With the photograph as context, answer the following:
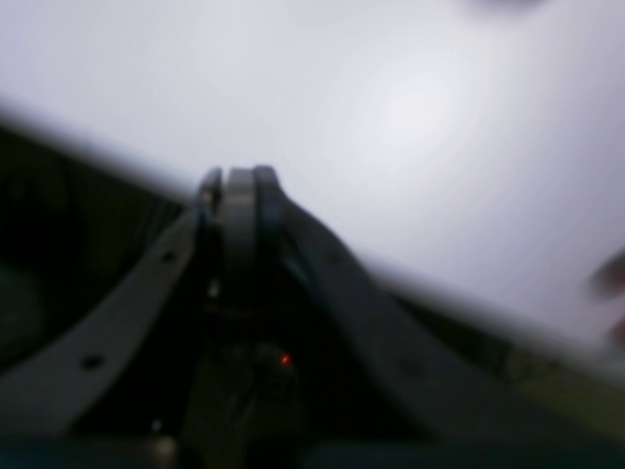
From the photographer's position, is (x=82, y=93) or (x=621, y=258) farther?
(x=621, y=258)

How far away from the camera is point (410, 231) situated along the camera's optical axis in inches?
9.41

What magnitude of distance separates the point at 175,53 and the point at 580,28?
8.92 inches

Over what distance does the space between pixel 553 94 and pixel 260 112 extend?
166 millimetres

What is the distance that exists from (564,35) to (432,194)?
0.12 metres

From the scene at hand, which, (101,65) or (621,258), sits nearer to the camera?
(101,65)

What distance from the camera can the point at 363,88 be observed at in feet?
0.75

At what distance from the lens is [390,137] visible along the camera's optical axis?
0.766ft

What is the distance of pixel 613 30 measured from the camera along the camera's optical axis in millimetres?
259

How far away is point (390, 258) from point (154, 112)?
0.15 metres

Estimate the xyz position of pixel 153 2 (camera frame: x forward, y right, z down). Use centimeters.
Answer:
(19.9, -8.2, -12.0)

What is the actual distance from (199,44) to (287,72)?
4.8cm

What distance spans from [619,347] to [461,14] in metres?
0.21

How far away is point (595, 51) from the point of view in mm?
257

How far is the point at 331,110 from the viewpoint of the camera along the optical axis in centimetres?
22.5

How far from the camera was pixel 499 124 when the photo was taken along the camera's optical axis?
0.801 feet

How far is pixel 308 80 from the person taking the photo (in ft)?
0.71

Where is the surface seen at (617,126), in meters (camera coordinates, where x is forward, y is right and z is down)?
(0.265, 0.174, -0.063)

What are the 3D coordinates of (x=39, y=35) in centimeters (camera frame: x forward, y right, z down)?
(18.5, -13.7, -10.0)

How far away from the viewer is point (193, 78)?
0.21 metres
